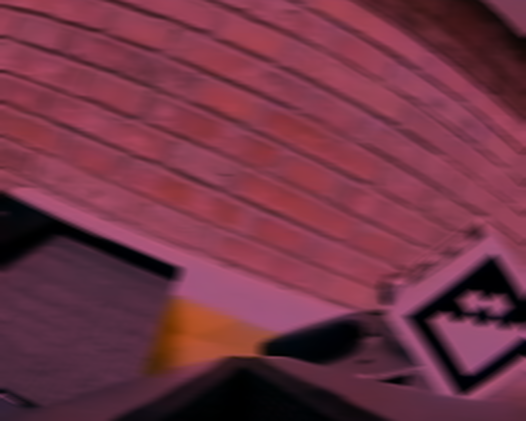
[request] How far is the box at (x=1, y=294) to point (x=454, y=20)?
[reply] 78.2cm
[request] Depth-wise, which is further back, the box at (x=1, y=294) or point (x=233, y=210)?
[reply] Point (x=233, y=210)
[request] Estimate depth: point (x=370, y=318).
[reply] 21.8cm
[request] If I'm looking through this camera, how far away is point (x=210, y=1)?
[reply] 43.0cm
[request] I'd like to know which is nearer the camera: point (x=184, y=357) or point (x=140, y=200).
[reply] Point (x=184, y=357)
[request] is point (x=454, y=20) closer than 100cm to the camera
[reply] Yes
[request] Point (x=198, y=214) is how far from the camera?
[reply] 51.3cm
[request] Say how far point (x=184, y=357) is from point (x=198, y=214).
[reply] 28.0cm
